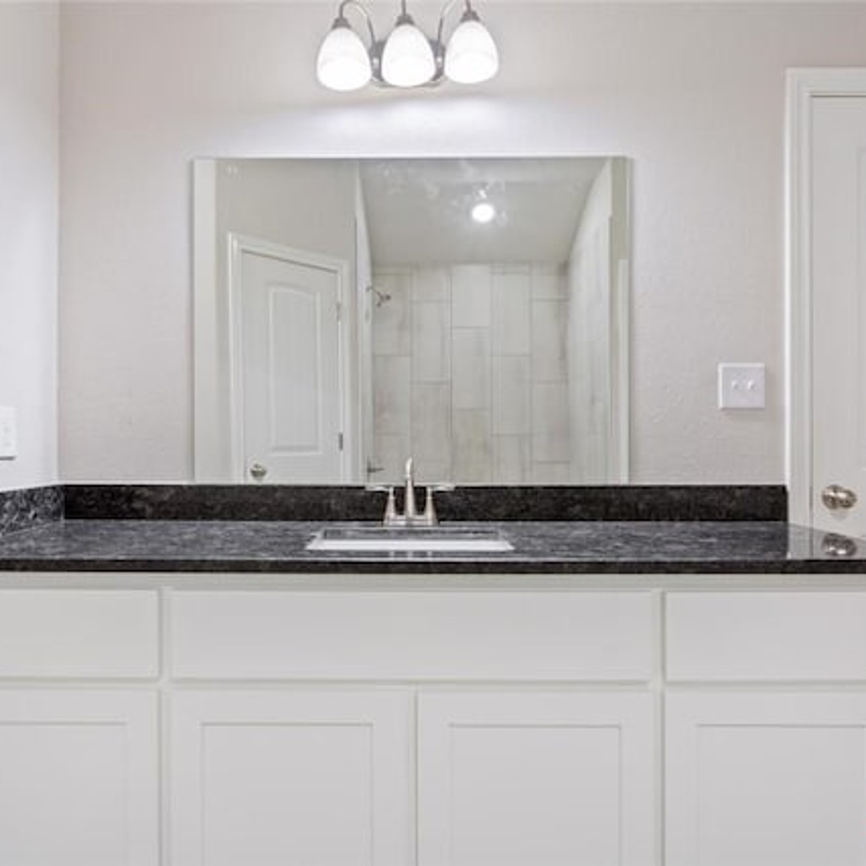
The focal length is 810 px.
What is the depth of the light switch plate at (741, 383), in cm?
201.2
